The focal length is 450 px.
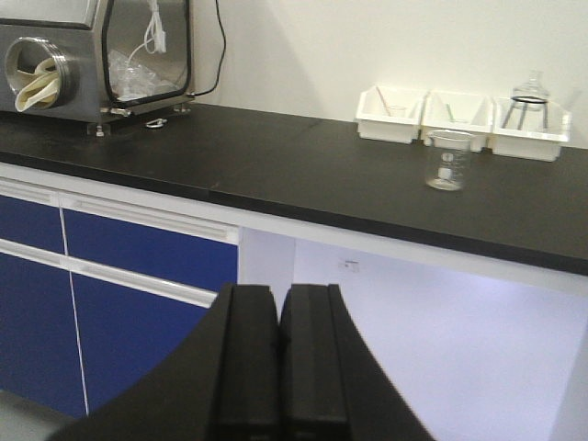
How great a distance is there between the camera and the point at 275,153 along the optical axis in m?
0.98

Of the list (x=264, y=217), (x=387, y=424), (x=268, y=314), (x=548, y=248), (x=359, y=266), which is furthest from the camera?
(x=359, y=266)

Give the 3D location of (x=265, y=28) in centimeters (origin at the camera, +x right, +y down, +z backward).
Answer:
(-5.7, -52.2, -138.5)

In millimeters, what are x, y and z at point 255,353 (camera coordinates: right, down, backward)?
(-6, 31, -93)

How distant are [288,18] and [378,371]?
1391 mm

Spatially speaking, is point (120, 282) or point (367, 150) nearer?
point (120, 282)

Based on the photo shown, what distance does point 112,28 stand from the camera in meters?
1.08

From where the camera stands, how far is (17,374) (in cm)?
111.0

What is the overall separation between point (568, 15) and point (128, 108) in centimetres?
109.7

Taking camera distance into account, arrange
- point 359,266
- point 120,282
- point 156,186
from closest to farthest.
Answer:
point 156,186 → point 120,282 → point 359,266

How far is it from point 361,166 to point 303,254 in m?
0.24

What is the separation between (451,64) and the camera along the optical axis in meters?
1.26

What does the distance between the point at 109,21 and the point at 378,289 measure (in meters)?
0.89

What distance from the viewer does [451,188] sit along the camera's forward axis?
2.651 feet

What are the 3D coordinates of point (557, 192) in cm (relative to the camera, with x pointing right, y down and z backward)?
(49.6, -1.3, -83.4)

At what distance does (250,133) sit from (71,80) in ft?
1.37

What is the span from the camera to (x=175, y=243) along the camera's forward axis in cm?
83.3

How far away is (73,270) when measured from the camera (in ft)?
3.09

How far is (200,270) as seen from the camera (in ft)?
2.74

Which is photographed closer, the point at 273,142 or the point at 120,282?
the point at 120,282

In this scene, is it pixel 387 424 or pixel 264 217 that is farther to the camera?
pixel 264 217

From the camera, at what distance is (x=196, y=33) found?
57.36 inches

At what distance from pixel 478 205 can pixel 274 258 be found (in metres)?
0.39
